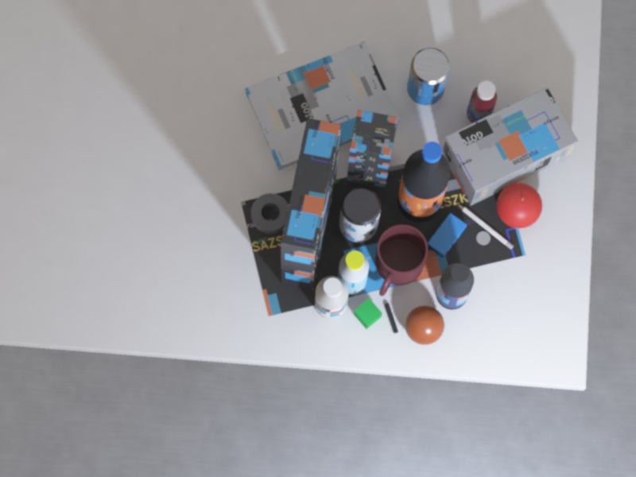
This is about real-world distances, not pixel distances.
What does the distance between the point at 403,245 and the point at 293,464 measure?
0.799 metres

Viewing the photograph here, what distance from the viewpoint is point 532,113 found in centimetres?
315.2

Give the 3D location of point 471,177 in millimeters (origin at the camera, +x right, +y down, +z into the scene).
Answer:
(257, -102, 3123)

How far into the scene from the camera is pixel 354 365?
3.134 metres

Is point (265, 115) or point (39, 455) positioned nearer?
point (265, 115)

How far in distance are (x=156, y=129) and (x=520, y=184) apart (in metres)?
0.636

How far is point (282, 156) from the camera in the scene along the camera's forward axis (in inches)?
126.09

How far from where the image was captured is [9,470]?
379.9 centimetres

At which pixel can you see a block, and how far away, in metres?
(367,313), 3.122 metres

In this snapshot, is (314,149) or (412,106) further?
(412,106)

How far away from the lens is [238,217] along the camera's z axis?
10.480 feet

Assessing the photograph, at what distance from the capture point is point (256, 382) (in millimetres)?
3851

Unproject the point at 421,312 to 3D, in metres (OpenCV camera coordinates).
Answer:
(0.173, 0.124, 3.094)

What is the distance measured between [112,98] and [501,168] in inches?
27.10

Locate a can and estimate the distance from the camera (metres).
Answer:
(428, 76), 3.133 metres

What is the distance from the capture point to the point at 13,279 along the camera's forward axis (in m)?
3.162

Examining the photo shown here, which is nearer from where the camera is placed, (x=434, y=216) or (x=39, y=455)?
(x=434, y=216)

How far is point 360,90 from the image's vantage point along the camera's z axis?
3.234m

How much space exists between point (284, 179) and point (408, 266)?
0.263m
